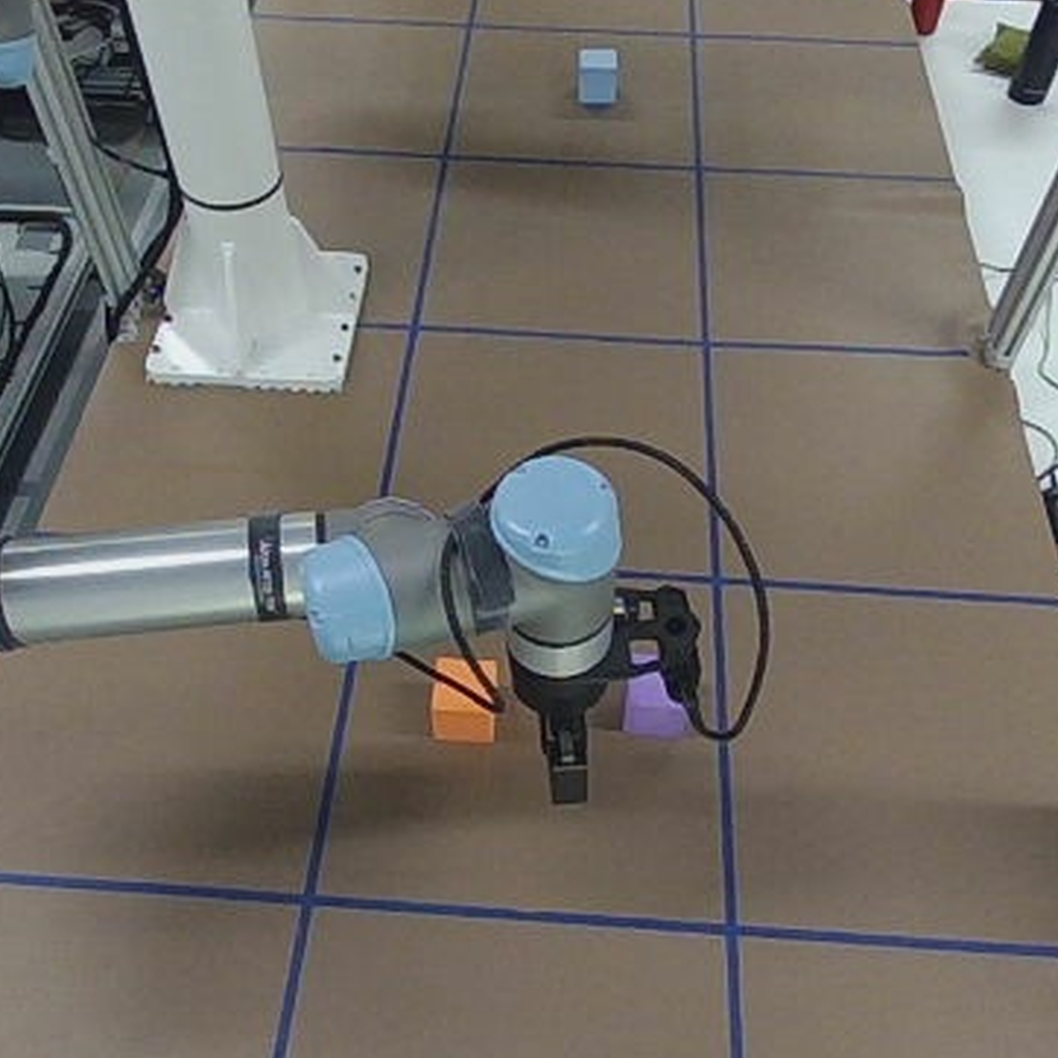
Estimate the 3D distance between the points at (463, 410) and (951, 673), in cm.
66.5
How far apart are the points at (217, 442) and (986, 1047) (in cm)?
106.2
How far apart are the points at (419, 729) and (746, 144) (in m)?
1.154
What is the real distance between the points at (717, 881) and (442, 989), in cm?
27.7
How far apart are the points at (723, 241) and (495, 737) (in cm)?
88.1
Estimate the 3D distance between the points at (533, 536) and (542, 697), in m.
0.180
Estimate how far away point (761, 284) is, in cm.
153.1
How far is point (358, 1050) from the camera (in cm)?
94.3
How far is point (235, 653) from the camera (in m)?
1.170
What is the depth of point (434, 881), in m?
1.029
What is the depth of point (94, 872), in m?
1.034
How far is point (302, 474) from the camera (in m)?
1.321
